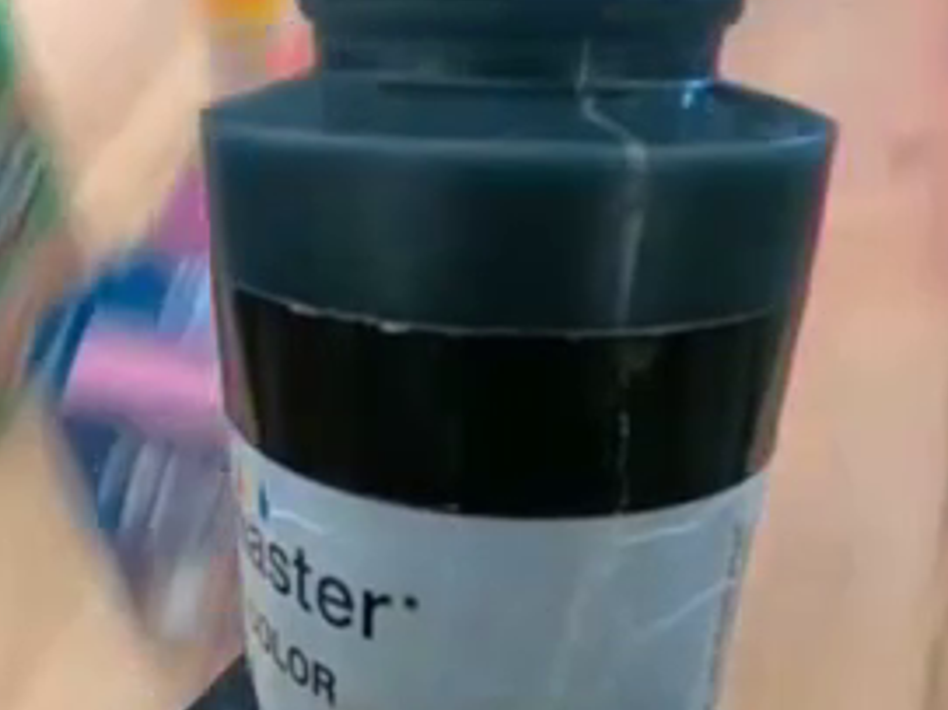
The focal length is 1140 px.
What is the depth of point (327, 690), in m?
0.066
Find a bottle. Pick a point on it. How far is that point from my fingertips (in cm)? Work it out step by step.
Where the fingertips would meet: pixel (437, 696), depth ≈ 11.0 cm
Bottle: pixel (519, 204), depth ≈ 5.1 cm
Ahead = object depth − fingertip depth = 5.1 − 11.0 = -5.9 cm
Right of the fingertips ≈ -0.2 cm
Down from the fingertips ≈ -3.2 cm
Distance = √(ahead² + right² + down²) = √((-5.9)² + (-0.2)² + (-3.2)²) = 6.7 cm
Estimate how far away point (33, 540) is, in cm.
34.9
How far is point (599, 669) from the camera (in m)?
0.062
